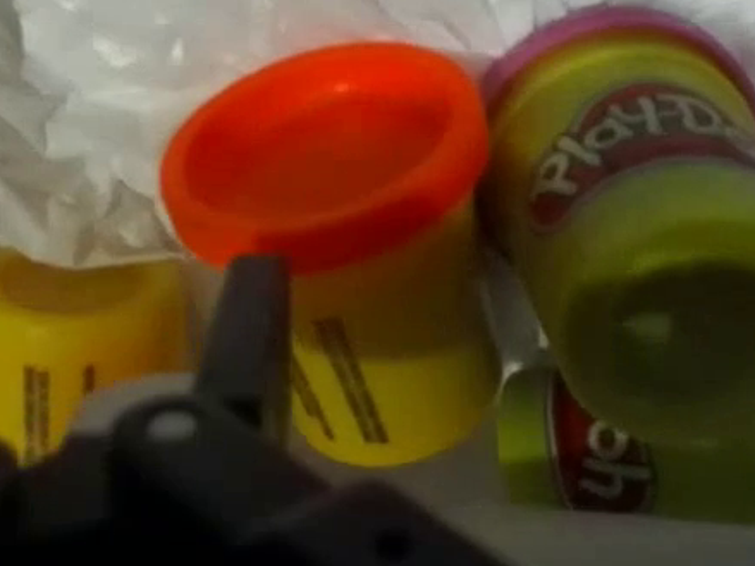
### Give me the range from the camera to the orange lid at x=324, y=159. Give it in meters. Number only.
0.192

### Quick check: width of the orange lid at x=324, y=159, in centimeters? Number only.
4.8

